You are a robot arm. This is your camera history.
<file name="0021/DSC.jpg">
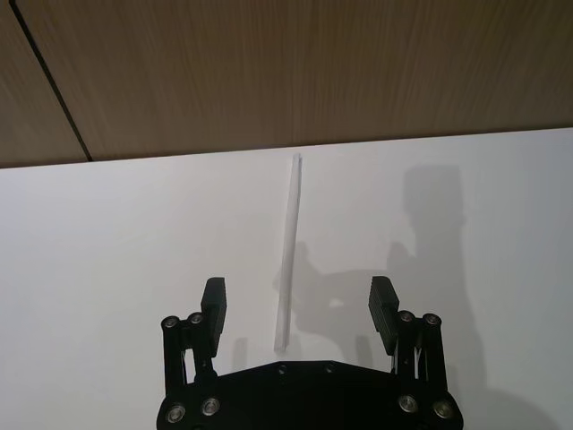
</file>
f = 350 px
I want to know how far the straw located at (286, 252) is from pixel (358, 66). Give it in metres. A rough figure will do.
Approximately 0.19 metres.
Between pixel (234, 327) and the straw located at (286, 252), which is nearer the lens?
pixel (234, 327)
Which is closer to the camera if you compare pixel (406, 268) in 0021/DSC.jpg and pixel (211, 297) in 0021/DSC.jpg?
Pretty sure it's pixel (211, 297) in 0021/DSC.jpg.
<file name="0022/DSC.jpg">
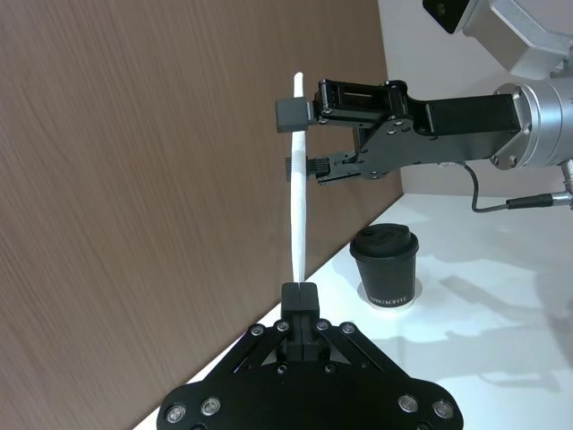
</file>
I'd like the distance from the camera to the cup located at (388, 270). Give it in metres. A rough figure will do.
Depth: 0.45 metres.
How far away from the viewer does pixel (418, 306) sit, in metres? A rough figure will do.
Somewhere near 0.49 metres.
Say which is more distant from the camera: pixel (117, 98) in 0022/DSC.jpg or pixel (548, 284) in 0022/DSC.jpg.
It's pixel (548, 284) in 0022/DSC.jpg.
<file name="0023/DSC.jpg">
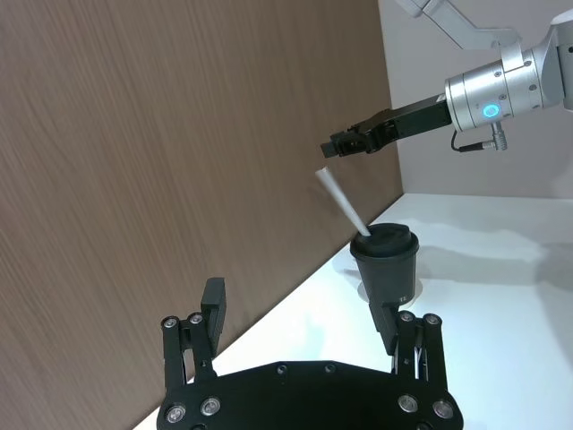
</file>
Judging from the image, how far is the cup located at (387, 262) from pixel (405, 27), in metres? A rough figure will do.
0.53 metres
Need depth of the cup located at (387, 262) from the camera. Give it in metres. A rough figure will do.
Close to 0.44 metres.
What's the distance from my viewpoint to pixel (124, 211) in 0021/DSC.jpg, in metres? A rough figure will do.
0.33 metres from the camera.
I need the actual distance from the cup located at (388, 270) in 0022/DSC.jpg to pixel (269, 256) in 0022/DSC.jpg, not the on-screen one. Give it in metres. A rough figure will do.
They're about 0.19 metres apart.
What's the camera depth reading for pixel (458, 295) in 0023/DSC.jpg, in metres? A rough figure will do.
0.49 metres.
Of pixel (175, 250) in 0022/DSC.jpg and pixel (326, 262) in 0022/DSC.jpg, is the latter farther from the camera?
yes
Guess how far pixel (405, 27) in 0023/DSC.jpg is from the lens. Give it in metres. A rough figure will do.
Pixel (405, 27) in 0023/DSC.jpg sits about 0.71 metres away.
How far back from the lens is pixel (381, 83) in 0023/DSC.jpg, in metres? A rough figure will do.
0.76 metres.
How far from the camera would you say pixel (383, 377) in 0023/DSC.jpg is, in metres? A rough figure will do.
The depth is 0.12 metres.
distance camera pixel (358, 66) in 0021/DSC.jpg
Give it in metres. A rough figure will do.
Depth: 0.34 metres.
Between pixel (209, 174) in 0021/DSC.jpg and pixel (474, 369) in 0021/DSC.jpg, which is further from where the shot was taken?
Pixel (209, 174) in 0021/DSC.jpg is further away.
